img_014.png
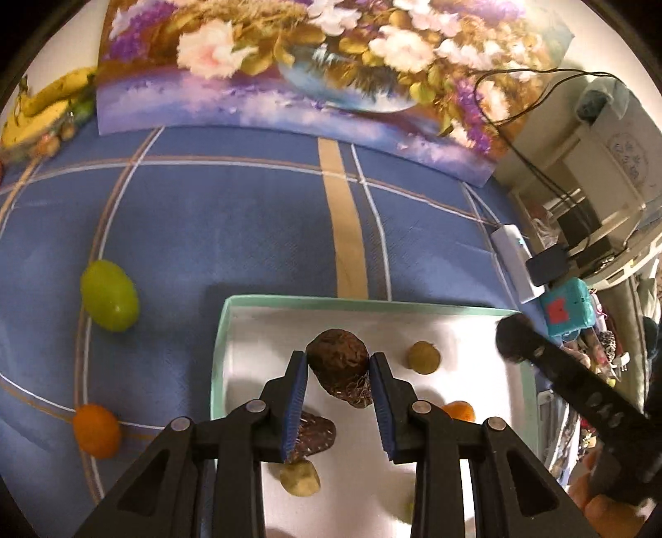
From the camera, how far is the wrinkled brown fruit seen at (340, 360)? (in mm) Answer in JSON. {"answer_mm": 113}
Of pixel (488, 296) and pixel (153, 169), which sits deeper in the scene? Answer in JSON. {"answer": "pixel (488, 296)"}
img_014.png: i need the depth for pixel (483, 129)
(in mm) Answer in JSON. {"answer_mm": 264}
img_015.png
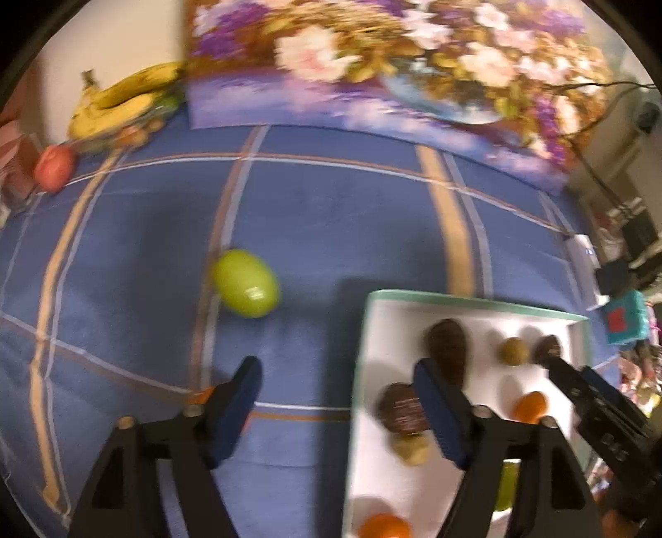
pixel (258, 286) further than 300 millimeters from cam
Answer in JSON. {"answer": false}
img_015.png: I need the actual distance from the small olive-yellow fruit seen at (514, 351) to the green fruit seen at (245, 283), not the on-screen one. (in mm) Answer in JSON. {"answer_mm": 215}
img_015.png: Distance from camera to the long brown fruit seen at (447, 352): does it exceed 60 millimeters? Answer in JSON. {"answer": true}
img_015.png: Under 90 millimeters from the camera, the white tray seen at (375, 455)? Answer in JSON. {"answer": false}
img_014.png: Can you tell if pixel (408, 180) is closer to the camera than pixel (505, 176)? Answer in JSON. {"answer": true}
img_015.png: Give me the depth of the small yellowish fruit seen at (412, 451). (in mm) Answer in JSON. {"answer_mm": 136}
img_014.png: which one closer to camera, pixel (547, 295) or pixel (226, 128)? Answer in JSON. {"answer": "pixel (226, 128)"}
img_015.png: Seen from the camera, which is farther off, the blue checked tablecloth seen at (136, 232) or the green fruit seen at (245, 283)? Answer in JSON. {"answer": "blue checked tablecloth"}
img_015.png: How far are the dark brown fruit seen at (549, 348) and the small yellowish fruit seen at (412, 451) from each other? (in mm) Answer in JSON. {"answer_mm": 162}
